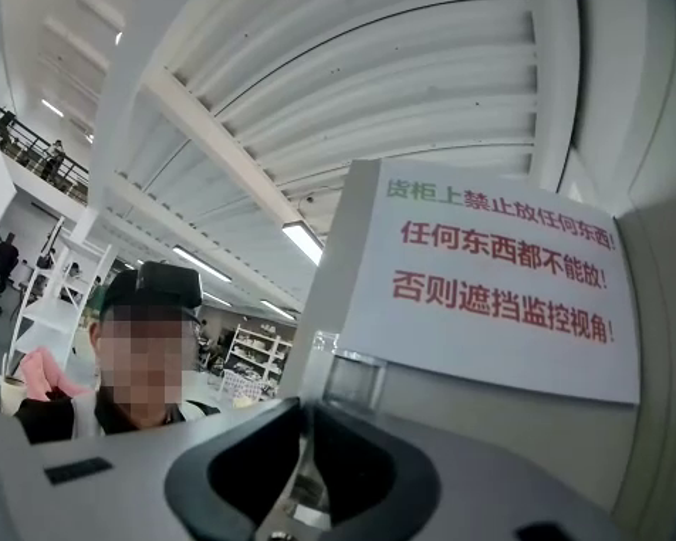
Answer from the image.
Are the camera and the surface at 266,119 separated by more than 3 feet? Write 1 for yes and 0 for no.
1

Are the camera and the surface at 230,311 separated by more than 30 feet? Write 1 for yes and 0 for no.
0

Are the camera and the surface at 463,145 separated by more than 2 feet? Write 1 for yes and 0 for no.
1

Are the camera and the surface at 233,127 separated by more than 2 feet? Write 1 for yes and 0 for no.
1

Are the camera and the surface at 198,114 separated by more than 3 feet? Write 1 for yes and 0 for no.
1

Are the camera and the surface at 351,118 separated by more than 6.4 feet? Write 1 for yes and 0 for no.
0

